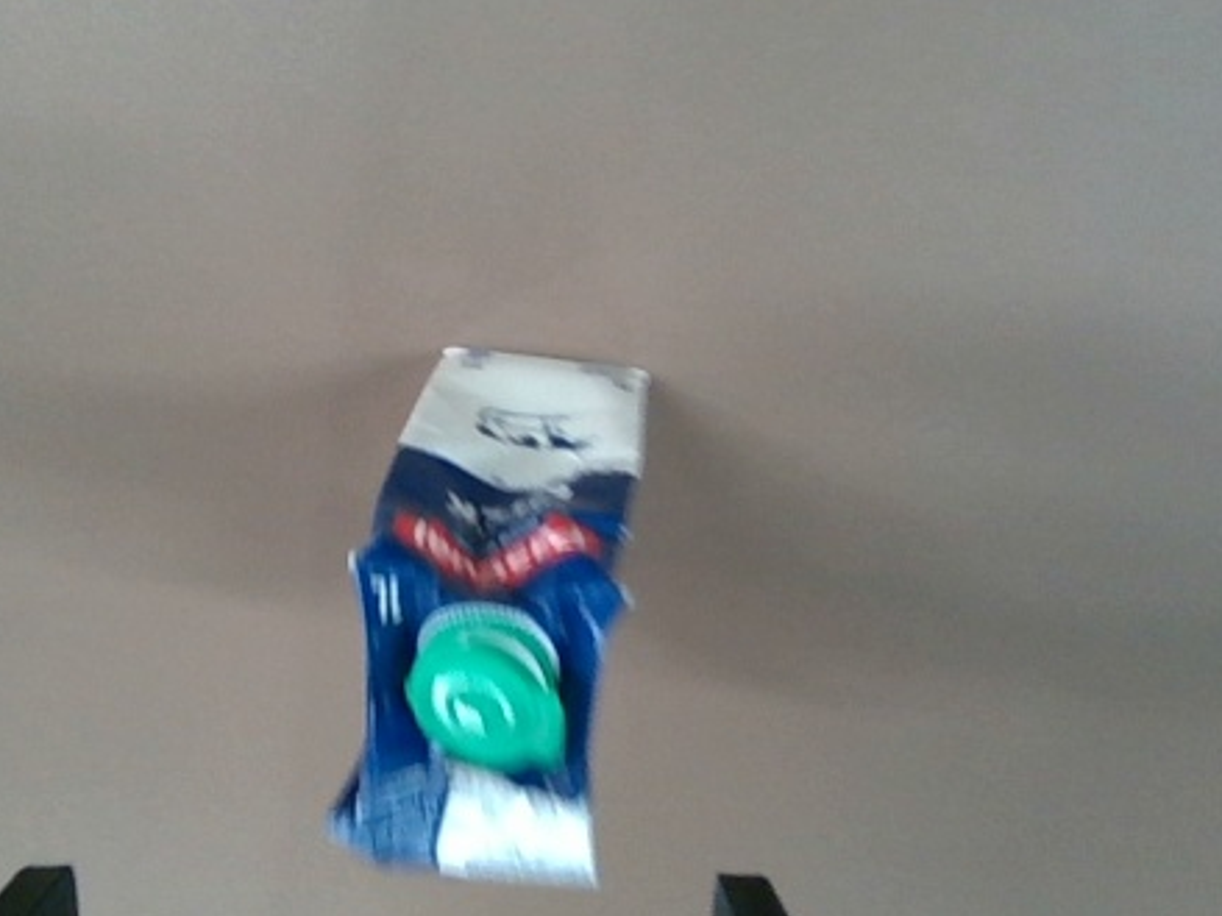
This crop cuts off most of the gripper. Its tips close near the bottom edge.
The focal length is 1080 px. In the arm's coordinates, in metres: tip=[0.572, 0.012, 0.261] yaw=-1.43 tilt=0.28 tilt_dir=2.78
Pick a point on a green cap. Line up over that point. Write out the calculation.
Green cap: at (480, 686)
Going straight down, the gripper lands at: (463, 688)
Error right in the image ~ 0.003 m
Error up in the image ~ 0.002 m
Image right, in the arm's axes = (cos(yaw), sin(yaw)) = (cos(-1.43), sin(-1.43)) = (0.140, -0.990)
Image up, in the arm's axes = (-sin(yaw), cos(yaw)) = (0.990, 0.140)
Move = error right * image right + error up * image up = 0.003 * (0.140, -0.990) + 0.002 * (0.990, 0.140) = (0.002, -0.003) m
Goal = tip + move = (0.572, 0.012) + (0.002, -0.003) = (0.574, 0.009) m
Distance to move = sqrt(0.002**2 + (-0.003)**2) = 0.004 m
Already lined up (within 0.02 m)? 0.004 < 0.02, so yes
